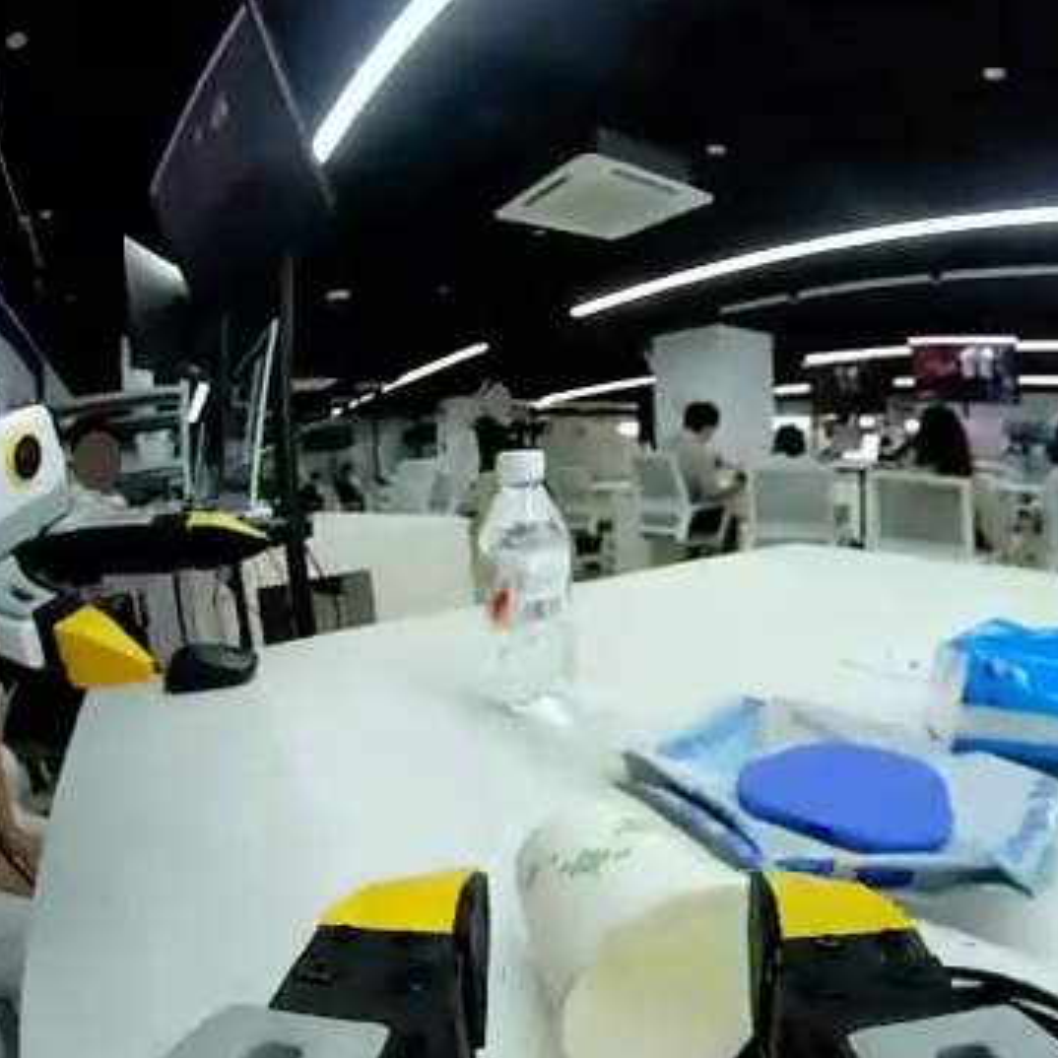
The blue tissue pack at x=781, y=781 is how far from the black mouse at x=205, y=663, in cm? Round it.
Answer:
Approx. 49 centimeters
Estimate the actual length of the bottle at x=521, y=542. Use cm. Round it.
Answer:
Approx. 17 centimeters
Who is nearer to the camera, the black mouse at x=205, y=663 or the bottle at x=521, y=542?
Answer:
The bottle
